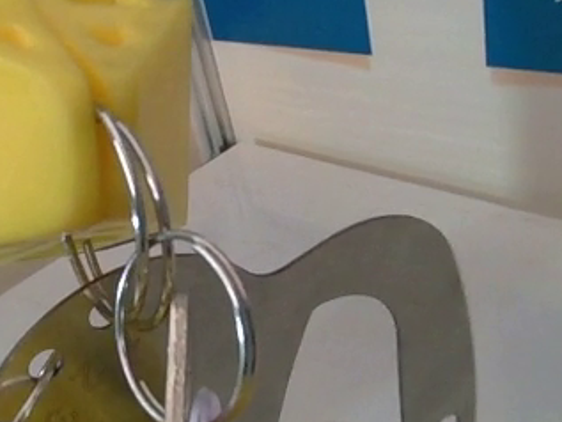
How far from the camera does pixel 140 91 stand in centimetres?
7.3

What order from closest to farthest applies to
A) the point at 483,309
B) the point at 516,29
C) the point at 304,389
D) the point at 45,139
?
1. the point at 45,139
2. the point at 304,389
3. the point at 483,309
4. the point at 516,29

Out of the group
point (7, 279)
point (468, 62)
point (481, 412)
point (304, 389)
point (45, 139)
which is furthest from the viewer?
point (7, 279)

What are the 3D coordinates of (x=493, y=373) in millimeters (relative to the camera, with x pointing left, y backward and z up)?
(-149, -511, -115)

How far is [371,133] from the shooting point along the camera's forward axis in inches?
30.79

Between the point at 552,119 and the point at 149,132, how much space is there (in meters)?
0.607

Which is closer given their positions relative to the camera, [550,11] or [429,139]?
[550,11]

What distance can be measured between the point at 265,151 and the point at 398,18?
26.4cm

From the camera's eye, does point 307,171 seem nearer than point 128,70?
No

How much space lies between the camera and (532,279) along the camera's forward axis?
1.930 feet

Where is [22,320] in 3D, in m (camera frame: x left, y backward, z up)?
(0.261, -0.672, -0.110)

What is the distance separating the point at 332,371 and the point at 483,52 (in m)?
0.310

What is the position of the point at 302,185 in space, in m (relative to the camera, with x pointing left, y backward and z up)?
(-0.022, -0.796, 0.028)

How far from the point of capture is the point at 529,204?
2.260 ft

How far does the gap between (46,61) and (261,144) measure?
86.5cm

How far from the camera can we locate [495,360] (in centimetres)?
52.1

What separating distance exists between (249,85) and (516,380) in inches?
20.29

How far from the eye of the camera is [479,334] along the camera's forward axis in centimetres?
54.7

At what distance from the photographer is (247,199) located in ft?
2.605

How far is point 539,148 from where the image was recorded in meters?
0.649

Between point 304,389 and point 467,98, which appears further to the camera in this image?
point 467,98

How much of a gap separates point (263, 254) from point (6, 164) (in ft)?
2.067

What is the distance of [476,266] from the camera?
2.018 ft
